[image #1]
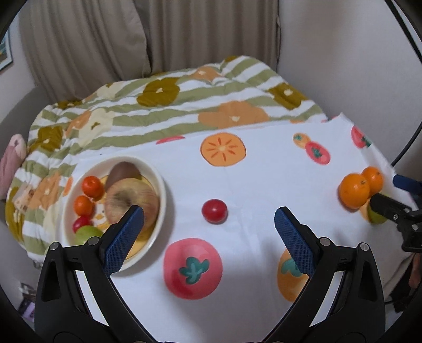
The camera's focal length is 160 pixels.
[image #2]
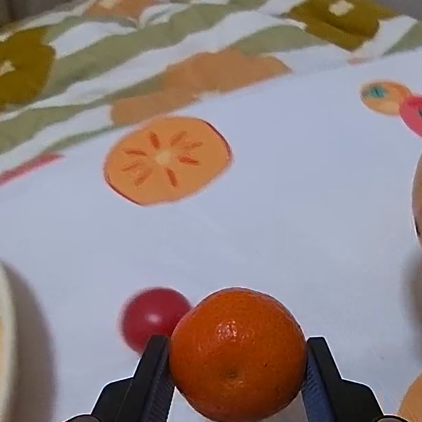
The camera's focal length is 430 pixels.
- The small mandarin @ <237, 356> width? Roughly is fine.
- 4 centimeters
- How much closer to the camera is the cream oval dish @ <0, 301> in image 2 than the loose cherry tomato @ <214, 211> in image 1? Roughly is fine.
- 3 centimeters
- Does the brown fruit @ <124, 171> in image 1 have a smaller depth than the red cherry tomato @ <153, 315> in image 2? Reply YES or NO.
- NO
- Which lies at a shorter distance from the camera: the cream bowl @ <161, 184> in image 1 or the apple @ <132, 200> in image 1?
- The apple
